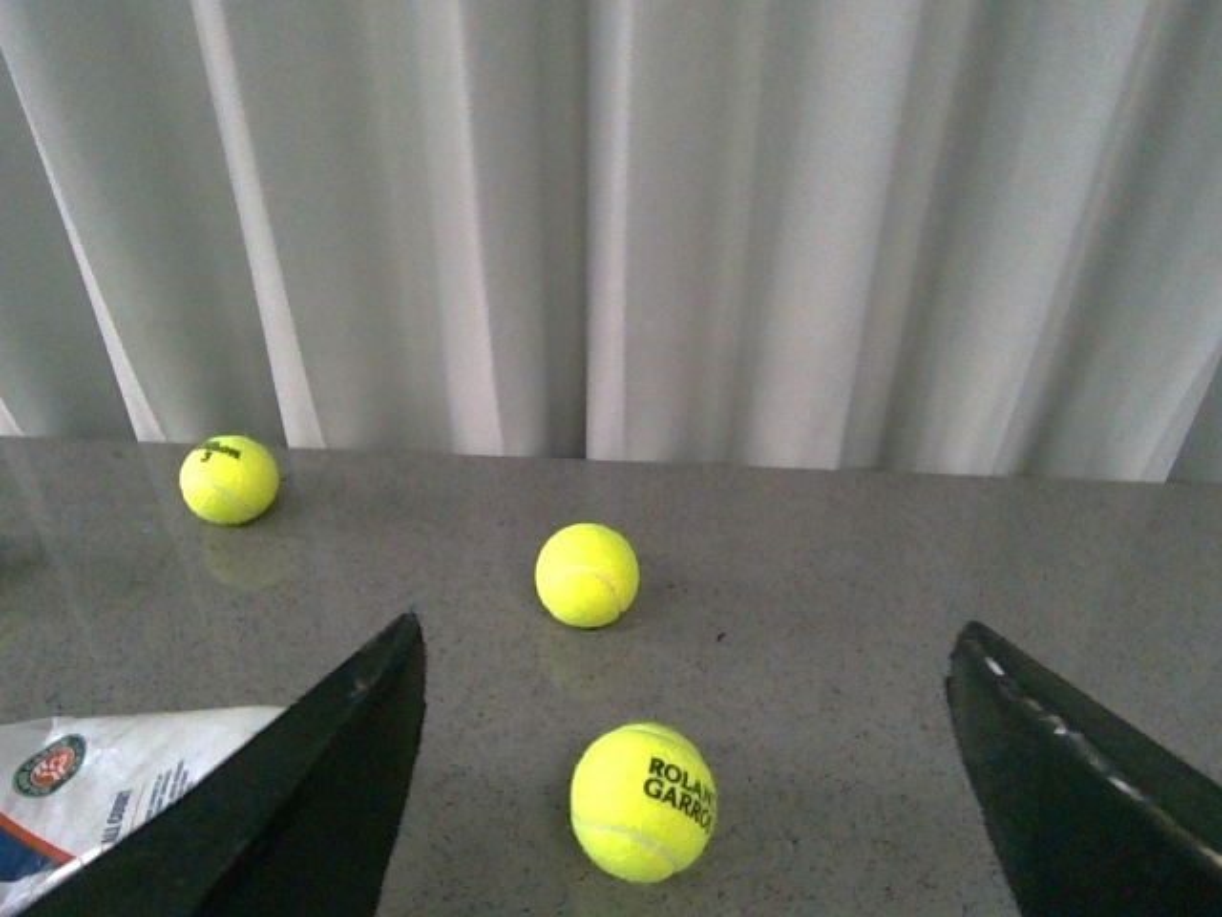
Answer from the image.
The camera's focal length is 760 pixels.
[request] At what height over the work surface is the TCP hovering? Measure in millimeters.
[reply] 274 mm.
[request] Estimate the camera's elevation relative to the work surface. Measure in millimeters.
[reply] 343 mm.
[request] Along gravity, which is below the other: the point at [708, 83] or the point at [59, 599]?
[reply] The point at [59, 599].
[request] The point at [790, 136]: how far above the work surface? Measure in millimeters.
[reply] 287 mm.
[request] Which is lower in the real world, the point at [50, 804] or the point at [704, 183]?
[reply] The point at [50, 804].
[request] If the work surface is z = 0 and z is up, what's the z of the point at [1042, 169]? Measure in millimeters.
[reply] 271 mm.
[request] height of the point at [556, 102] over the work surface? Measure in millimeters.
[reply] 304 mm.
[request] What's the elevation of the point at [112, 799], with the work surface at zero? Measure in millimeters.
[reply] 60 mm.
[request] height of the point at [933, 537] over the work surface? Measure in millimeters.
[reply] 0 mm.
